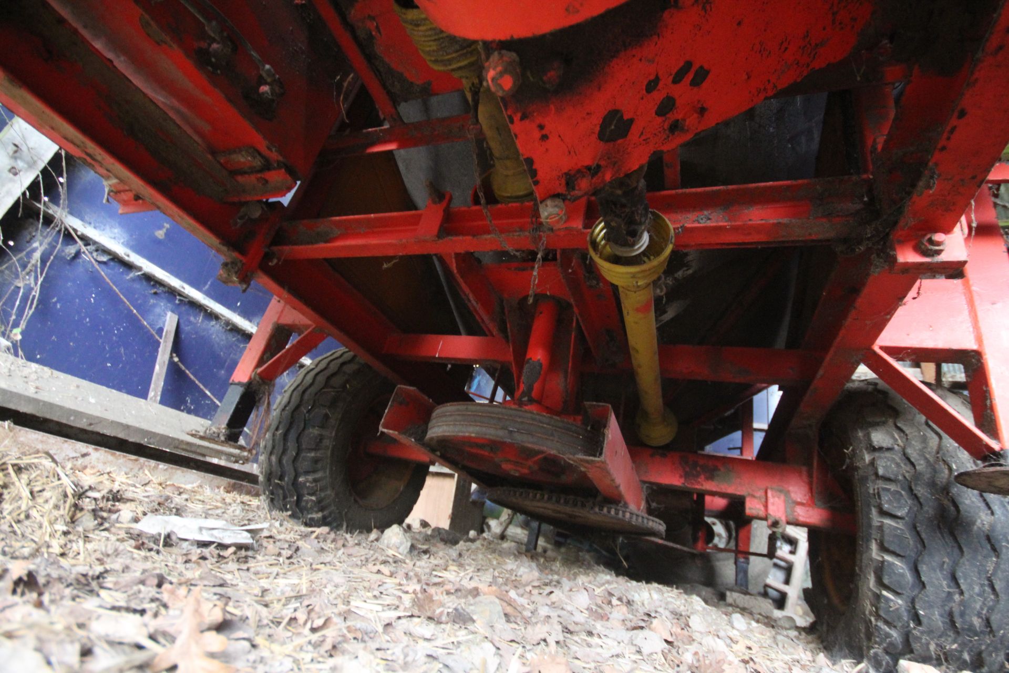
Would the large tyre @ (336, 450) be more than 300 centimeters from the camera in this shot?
no

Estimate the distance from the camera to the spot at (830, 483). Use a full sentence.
The range from the camera to the spot at (830, 483) is 170 centimeters.

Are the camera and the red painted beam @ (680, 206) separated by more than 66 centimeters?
yes

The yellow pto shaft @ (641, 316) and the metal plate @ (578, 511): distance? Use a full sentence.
A straight line from the yellow pto shaft @ (641, 316) to the metal plate @ (578, 511) would be 63 centimeters long.

